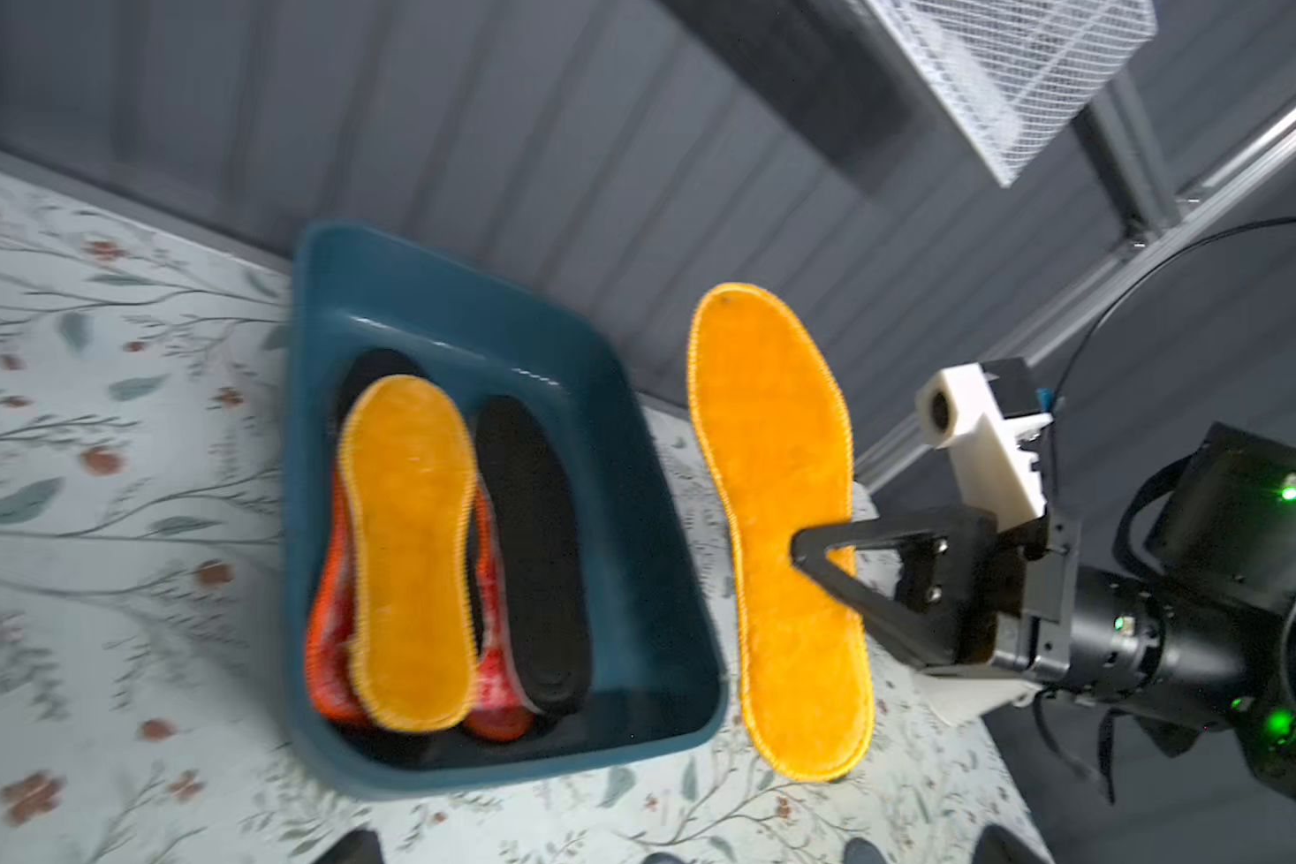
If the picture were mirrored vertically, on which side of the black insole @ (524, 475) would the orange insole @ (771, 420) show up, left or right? Right
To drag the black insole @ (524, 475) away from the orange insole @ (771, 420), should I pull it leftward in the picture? Yes
